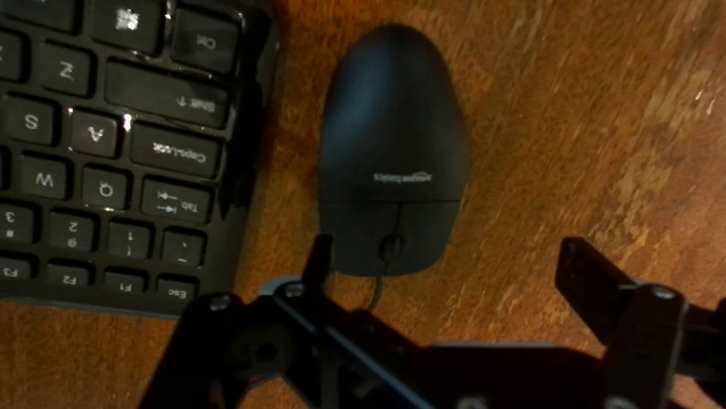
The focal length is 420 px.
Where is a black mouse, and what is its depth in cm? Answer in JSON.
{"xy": [394, 130], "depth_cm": 14.9}
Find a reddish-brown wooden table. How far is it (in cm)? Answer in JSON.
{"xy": [568, 130], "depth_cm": 19.4}
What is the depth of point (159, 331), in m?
0.203
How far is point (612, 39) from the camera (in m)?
0.179
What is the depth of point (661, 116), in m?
0.199
